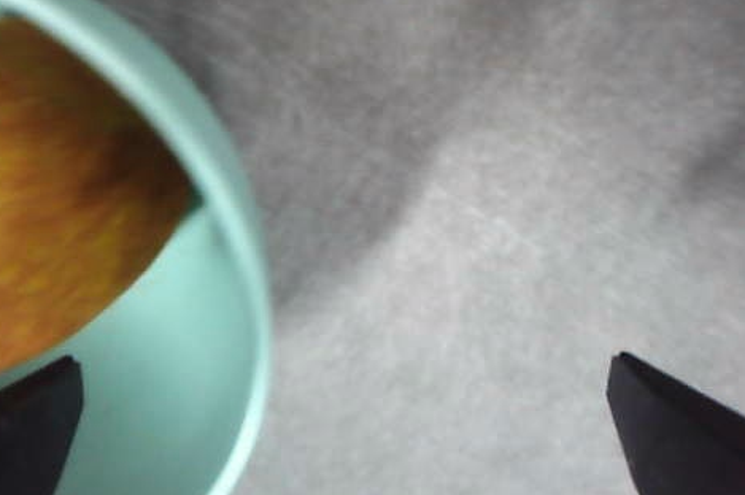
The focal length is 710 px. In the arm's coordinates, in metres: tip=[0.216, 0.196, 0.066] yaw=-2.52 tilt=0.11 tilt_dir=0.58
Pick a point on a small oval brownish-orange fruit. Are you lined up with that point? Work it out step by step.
Small oval brownish-orange fruit: at (2, 192)
Where the gripper would land: (369, 265)
Gap right in the picture ≈ -0.056 m
Gap up in the picture ≈ 0.032 m
Picture right, in the arm's axes = (cos(yaw), sin(yaw)) = (cos(-2.52), sin(-2.52)) = (-0.813, -0.582)
Picture up, in the arm's axes = (-sin(yaw), cos(yaw)) = (0.582, -0.813)
Move = gap right × picture right + gap up × picture up = -0.056 × (-0.813, -0.582) + 0.032 × (0.582, -0.813) = (0.064, 0.007) m
New position = tip + move = (0.216, 0.196) + (0.064, 0.007) = (0.280, 0.203) m
Length of the move = √(0.064² + 0.007²) = 0.064 m
Lined up (within 0.02 m)? 0.064 ≥ 0.02, so no
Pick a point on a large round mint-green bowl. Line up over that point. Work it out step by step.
Large round mint-green bowl: at (175, 357)
Where the gripper would land: (369, 265)
Gap right in the picture ≈ -0.042 m
Gap up in the picture ≈ -0.018 m
Picture right, in the arm's axes = (cos(yaw), sin(yaw)) = (cos(-2.52), sin(-2.52)) = (-0.813, -0.582)
Picture up, in the arm's axes = (-sin(yaw), cos(yaw)) = (0.582, -0.813)
Move = gap right × picture right + gap up × picture up = -0.042 × (-0.813, -0.582) + (-0.018) × (0.582, -0.813) = (0.024, 0.039) m
New position = tip + move = (0.216, 0.196) + (0.024, 0.039) = (0.240, 0.235) m
Length of the move = √(0.024² + 0.039²) = 0.046 m
Already lined up (within 0.02 m)? 0.046 ≥ 0.02, so no
